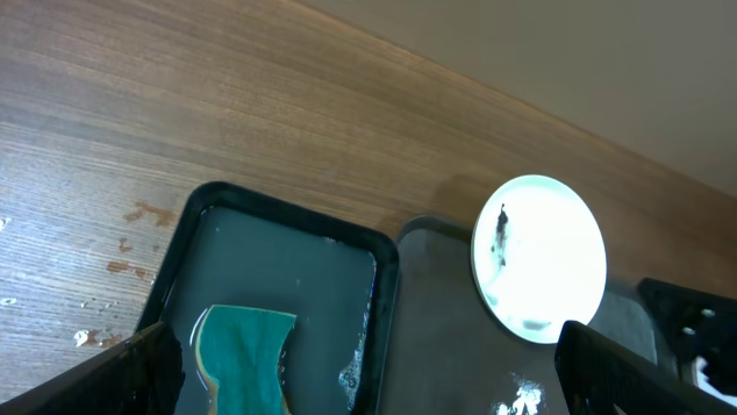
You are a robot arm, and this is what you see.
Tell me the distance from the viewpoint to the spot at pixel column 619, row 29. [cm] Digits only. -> 43.2
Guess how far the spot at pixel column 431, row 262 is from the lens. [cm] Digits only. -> 40.3
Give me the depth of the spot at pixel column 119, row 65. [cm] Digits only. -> 35.5
